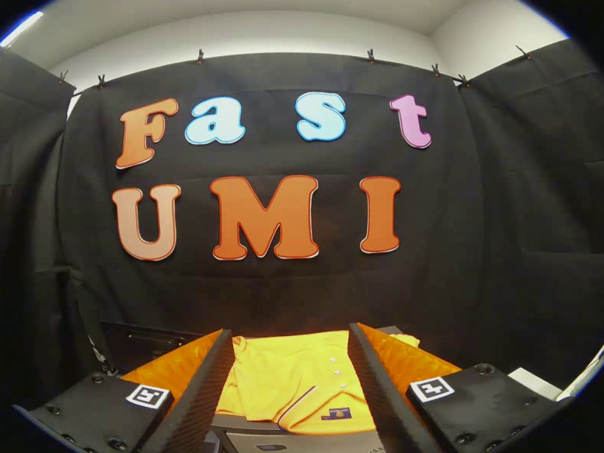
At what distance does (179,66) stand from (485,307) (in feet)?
6.631

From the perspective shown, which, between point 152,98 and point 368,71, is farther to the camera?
point 368,71

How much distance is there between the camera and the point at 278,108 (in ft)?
2.983

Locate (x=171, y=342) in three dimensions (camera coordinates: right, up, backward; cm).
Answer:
(-31.3, -32.6, -49.3)

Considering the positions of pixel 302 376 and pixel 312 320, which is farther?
pixel 312 320

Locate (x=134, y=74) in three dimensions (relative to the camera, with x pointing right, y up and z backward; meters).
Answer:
(-0.868, 0.937, -0.858)

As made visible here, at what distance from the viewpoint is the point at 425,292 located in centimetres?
96.5

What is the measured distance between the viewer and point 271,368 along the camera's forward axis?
1.192 feet

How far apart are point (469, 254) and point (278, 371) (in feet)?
3.384

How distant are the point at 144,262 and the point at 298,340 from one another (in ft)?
2.401

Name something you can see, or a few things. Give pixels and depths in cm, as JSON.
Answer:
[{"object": "yellow shirt", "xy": [293, 384], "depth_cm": 31.1}]

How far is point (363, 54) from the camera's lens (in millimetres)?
1056

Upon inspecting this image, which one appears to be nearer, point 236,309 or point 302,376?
point 302,376

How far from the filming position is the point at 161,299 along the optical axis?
2.806 ft

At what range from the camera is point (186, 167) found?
0.861m

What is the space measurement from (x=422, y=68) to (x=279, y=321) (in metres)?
1.723

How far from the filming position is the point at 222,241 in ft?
2.843

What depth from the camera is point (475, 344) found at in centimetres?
92.1
